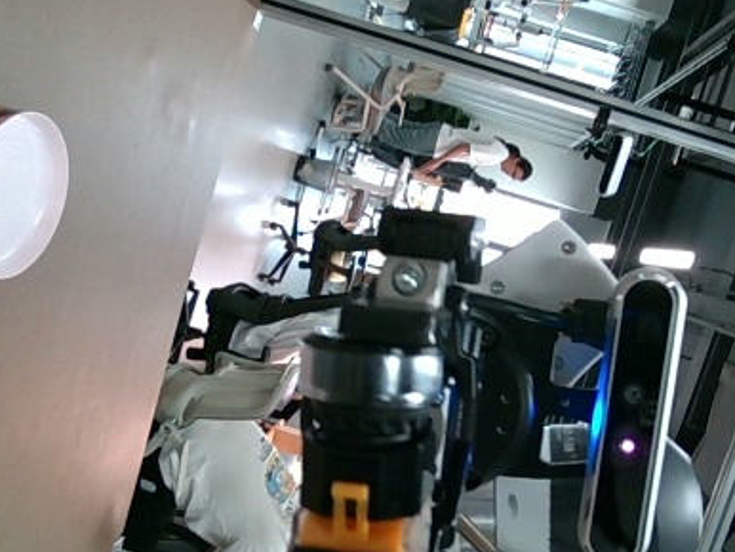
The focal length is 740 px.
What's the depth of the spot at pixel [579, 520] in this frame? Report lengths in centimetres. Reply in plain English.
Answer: From where the picture was taken, the spot at pixel [579, 520] is about 31.2 cm away.
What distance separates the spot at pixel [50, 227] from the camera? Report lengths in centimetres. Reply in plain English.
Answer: Seen from the camera, the spot at pixel [50, 227] lies at a depth of 92.0 cm.
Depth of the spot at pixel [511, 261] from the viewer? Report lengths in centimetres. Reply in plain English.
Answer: The distance between the lens and the spot at pixel [511, 261] is 34.3 cm.
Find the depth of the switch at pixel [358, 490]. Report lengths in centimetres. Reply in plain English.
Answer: From where the picture was taken, the switch at pixel [358, 490] is about 22.6 cm away.
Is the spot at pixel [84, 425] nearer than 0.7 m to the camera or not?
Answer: no
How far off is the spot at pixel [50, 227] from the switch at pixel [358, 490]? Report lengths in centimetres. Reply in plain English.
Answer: The real-world distance between the switch at pixel [358, 490] and the spot at pixel [50, 227] is approximately 80.1 cm.
